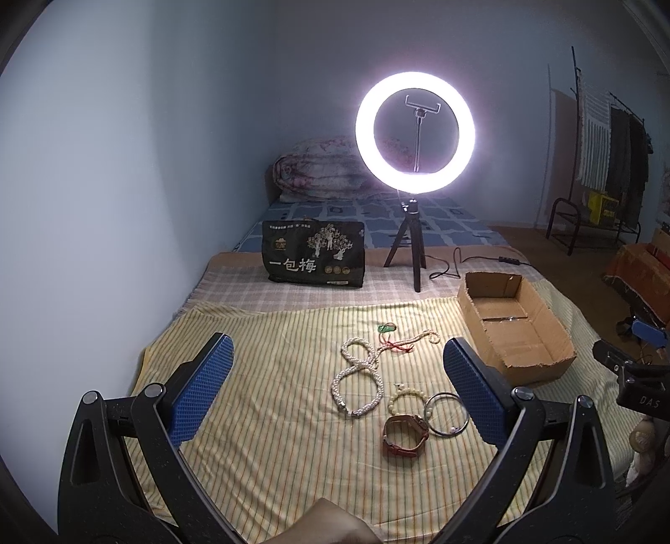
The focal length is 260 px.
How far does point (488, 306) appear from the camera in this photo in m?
0.475

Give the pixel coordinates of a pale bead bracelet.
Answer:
[403, 399]

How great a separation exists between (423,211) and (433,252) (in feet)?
1.506

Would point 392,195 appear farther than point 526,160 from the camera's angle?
No

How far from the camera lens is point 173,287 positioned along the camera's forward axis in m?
0.491

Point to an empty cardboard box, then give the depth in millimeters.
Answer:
(513, 330), 405 millimeters

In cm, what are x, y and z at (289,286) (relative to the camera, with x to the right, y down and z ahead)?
(-10.5, 5.0, 58.4)

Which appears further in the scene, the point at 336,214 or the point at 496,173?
the point at 496,173

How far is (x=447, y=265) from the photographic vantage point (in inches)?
25.65

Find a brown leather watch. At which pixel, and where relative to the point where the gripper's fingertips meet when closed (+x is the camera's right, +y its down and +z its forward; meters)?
[405, 434], offset (0.091, 0.186, 0.142)

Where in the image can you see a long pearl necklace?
(358, 378)

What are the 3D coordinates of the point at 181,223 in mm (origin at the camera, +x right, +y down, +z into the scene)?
(-363, -96, 525)

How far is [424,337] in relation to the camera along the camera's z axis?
1.418 feet

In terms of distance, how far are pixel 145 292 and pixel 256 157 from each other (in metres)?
0.844

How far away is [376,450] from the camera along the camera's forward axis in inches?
10.09

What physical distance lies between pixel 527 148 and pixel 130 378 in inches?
100.00

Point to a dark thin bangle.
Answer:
[446, 414]

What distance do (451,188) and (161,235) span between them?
1.851 m

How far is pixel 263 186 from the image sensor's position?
3.834 feet

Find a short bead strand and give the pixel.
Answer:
(423,337)

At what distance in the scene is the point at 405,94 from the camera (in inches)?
16.03

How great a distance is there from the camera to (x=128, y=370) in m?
0.312
